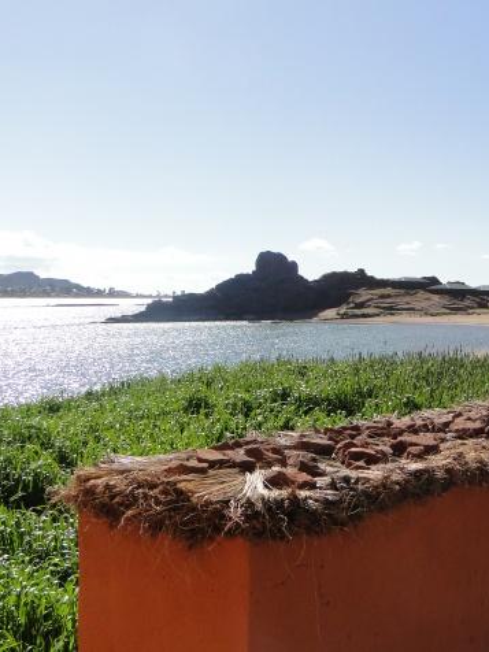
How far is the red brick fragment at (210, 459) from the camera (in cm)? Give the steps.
Opposite edges: (195, 453), (229, 462)
Physical size ≈ 11.1 cm
Apparent size = √((229 − 195)² + (462 − 453)²) = 35 px
Focal length ≈ 900 px
Depth = focal length × physical size / apparent size = 900 × 11.1 / 35 = 285.4 cm
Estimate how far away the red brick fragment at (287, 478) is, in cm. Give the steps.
Opposite edges: (264, 480), (316, 482)
Physical size ≈ 14.9 cm
Apparent size = √((316 − 264)² + (482 − 480)²) = 52 px
Depth = focal length × physical size / apparent size = 900 × 14.9 / 52 = 257.9 cm
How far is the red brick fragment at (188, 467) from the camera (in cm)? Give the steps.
Opposite edges: (163, 470), (207, 466)
Physical size ≈ 13.3 cm
Apparent size = √((207 − 163)² + (470 − 466)²) = 44 px
Depth = focal length × physical size / apparent size = 900 × 13.3 / 44 = 272.0 cm
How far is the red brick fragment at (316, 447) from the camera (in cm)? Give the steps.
Opposite edges: (296, 444), (335, 448)
Physical size ≈ 14.2 cm
Apparent size = √((335 − 296)² + (448 − 444)²) = 39 px
Depth = focal length × physical size / apparent size = 900 × 14.2 / 39 = 327.7 cm
